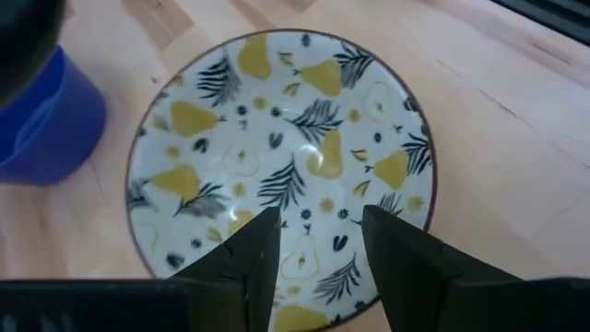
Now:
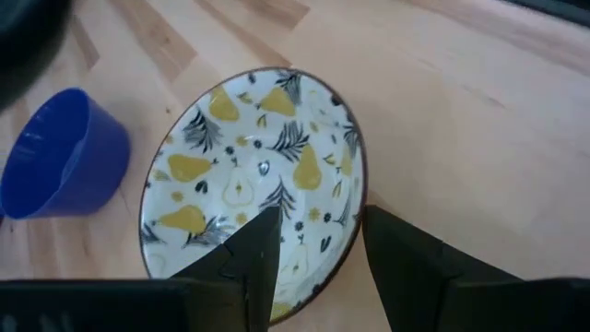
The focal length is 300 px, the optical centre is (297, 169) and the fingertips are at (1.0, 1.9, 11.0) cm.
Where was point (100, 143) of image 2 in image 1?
[74, 105]
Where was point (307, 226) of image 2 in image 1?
[316, 216]
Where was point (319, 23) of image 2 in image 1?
[331, 11]
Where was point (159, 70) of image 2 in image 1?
[149, 36]
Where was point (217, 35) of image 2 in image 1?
[217, 7]
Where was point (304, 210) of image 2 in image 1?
[315, 198]
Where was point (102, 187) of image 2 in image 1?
[71, 155]
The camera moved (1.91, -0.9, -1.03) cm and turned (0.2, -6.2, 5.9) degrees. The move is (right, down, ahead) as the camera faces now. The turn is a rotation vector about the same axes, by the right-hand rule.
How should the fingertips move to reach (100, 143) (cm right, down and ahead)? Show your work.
In image 1: (74, 105)
Lens distortion: small
With the camera's turn undone = (74, 105) rotated by (-0.2, 6.2, -5.9) degrees = (116, 131)
Shift in x = 116 - 100 = 16 px
Pixels from centre = 116 - 297 = -181 px
Depth = (focal length * move right - pixels from centre * move ahead) / shift = (300 * 1.91 - (-181) * (-1.03)) / 16 = (573 - 186.43) / 16 = 386.57 / 16 = 24.2 cm
Right of the camera ≈ -16.1 cm
Down from the camera ≈ -2.1 cm
Offset = (right, down, depth) - fingertips = (-16.1, -2.1, 24.2) - (1.0, 1.9, 11.0) = (-17.1, -4.0, 13.2) cm
Is that point where the fingertips would close? no
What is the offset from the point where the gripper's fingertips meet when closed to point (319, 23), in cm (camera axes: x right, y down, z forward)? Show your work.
In image 1: (331, 11)
Lens distortion: small
With the camera's turn undone = (331, 11) rotated by (-0.2, 6.2, -5.9) degrees = (348, 6)
Shift in x = 348 - 319 = 29 px
Pixels from centre = 348 - 297 = 51 px
Depth = (focal length * move right - pixels from centre * move ahead) / shift = (300 * 1.91 - 51 * (-1.03)) / 29 = (573 - (-52.53)) / 29 = 625.53 / 29 = 21.6 cm
Right of the camera = (x - centre x) * depth / focal length = (319 - 297) * 21.6 / 300 = 1.6 cm
Down from the camera = (y - centre y) * depth / focal length = (23 - 169) * 21.6 / 300 = -10.5 cm
Offset = (right, down, depth) - fingertips = (1.6, -10.5, 21.6) - (1.0, 1.9, 11.0) = (0.6, -12.4, 10.6) cm
Is that point where the fingertips would close? no
